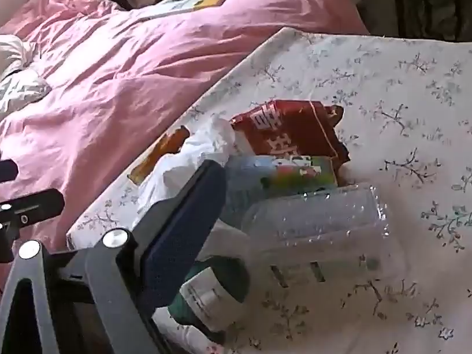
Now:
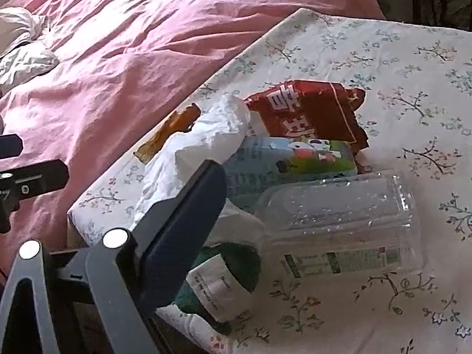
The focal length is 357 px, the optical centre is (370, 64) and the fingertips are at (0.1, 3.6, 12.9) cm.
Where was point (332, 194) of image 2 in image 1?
[313, 207]
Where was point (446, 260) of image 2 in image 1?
[428, 265]
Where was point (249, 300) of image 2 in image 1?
[240, 309]
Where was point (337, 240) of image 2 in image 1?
[319, 250]
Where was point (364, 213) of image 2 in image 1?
[344, 224]
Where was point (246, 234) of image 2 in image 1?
[234, 248]
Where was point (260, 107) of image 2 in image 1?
[244, 127]
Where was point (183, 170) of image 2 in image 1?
[171, 189]
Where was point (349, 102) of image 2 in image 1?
[328, 119]
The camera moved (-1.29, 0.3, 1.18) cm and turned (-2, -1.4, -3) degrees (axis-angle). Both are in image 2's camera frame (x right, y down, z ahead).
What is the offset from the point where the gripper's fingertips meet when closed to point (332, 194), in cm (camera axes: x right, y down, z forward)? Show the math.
Same point in image 1: (313, 207)
Lens distortion: too large to triangulate
Estimated depth ≈ 21.2 cm
Right of the camera ≈ -2.4 cm
Down from the camera ≈ 8.1 cm
Offset = (right, down, depth) − fingertips = (-2.4, 8.1, 21.2) − (0.1, 3.6, 12.9) = (-2.5, 4.5, 8.3) cm
Between the fingers? no
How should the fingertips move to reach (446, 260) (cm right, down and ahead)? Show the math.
Same point in image 1: (428, 265)
Lens distortion: too large to triangulate
Estimated depth ≈ 21.6 cm
Right of the camera ≈ 5.3 cm
Down from the camera ≈ 13.5 cm
Offset = (right, down, depth) − fingertips = (5.3, 13.5, 21.6) − (0.1, 3.6, 12.9) = (5.2, 9.9, 8.7) cm
Between the fingers? no
